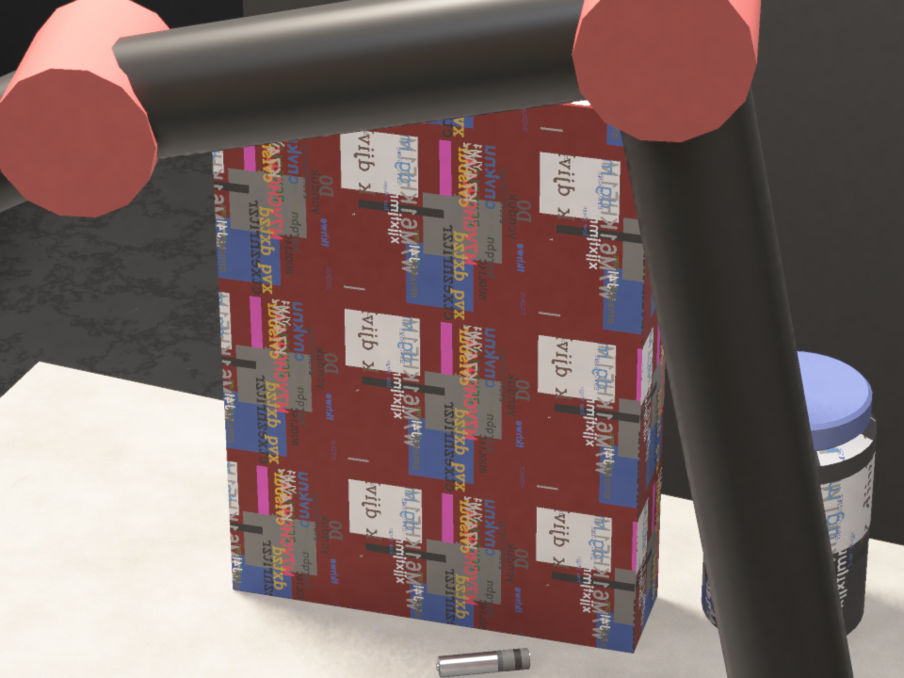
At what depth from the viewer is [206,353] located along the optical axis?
3351mm

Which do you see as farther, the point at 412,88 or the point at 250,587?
the point at 250,587

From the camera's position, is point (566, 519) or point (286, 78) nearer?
point (286, 78)

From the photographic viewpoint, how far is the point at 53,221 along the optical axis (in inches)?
142.32

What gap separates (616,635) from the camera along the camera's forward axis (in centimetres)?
156.2

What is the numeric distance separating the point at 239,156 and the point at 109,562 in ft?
0.849

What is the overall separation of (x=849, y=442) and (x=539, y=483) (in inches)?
5.86

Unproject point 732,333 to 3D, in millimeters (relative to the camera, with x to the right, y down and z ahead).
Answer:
(90, -2, 1025)

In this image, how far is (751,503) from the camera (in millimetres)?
1055

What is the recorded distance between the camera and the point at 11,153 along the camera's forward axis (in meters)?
1.075

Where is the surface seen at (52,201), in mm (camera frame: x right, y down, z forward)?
(-135, -47, 1082)

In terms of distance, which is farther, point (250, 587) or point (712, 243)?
point (250, 587)

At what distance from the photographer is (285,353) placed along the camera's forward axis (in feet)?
5.044

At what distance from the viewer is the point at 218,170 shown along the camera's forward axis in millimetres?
1499

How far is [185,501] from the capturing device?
168.9 centimetres

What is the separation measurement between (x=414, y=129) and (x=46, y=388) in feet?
1.355

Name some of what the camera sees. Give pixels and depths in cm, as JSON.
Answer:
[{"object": "box", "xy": [444, 375], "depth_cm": 151.8}]

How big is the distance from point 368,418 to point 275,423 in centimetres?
4.9
